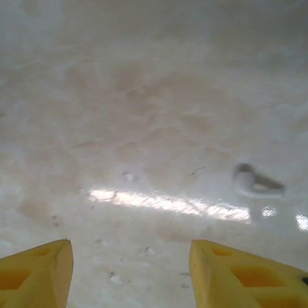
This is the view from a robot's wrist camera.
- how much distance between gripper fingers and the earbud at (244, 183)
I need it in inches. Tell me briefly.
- 4.7 inches from the fingertips.
